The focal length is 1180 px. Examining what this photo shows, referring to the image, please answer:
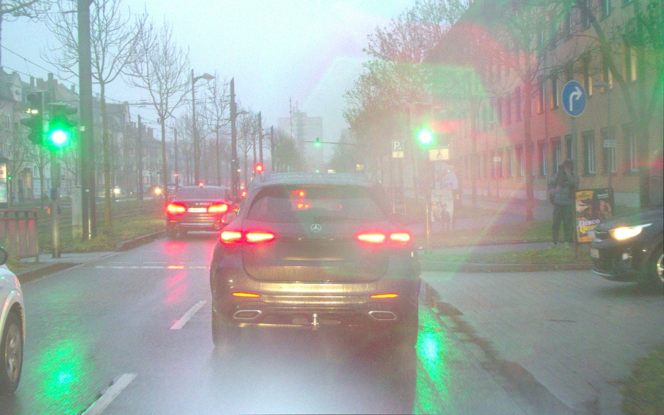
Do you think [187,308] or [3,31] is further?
[3,31]

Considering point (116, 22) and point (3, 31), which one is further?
point (116, 22)

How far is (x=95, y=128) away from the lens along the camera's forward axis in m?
28.5

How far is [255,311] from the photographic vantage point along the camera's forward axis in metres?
9.63

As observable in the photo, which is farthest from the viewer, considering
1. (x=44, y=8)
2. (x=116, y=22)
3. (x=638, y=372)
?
(x=116, y=22)

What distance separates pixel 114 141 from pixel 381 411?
81.6ft

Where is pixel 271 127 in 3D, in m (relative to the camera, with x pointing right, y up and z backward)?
(-0.48, 0.62, -9.67)

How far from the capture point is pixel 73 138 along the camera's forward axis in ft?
80.1

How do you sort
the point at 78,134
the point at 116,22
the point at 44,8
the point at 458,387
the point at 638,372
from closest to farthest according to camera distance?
the point at 638,372 → the point at 458,387 → the point at 44,8 → the point at 78,134 → the point at 116,22

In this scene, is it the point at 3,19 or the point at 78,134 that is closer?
the point at 3,19

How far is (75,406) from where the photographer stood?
26.6 feet

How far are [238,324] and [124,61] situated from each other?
24.9m

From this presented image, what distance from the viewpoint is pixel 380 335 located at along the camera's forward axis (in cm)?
964

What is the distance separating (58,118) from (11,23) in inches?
123

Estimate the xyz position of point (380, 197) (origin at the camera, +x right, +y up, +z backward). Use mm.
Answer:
(415, 43, -9660)

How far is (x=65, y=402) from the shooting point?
8.49 meters

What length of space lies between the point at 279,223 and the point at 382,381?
59.7 inches

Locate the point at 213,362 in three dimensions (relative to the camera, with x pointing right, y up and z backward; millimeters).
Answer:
(-942, -1281, -9603)

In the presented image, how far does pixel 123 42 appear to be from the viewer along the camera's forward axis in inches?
1306

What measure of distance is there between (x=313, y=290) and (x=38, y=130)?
1589 cm

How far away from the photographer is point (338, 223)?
383 inches

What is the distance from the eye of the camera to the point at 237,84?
968cm

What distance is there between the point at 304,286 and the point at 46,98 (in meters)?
16.1
